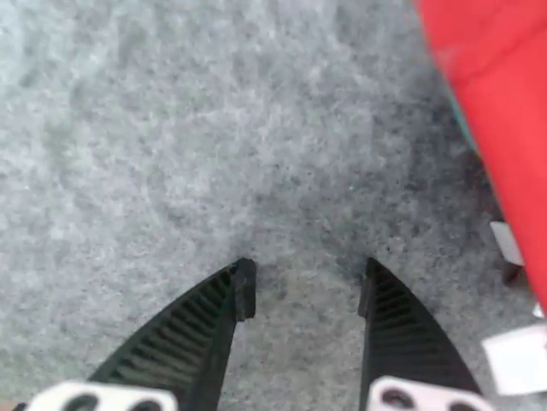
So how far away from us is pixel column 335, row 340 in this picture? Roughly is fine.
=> about 18 centimetres
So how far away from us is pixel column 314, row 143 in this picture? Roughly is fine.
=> about 15 centimetres
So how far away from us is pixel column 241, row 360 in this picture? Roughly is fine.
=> about 18 centimetres
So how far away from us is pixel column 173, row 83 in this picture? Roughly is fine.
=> about 14 centimetres
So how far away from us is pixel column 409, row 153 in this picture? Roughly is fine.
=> about 15 centimetres
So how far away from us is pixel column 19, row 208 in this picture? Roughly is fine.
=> about 16 centimetres
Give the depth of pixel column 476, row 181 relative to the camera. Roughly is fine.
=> about 15 centimetres
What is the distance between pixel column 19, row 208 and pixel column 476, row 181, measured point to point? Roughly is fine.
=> about 18 centimetres
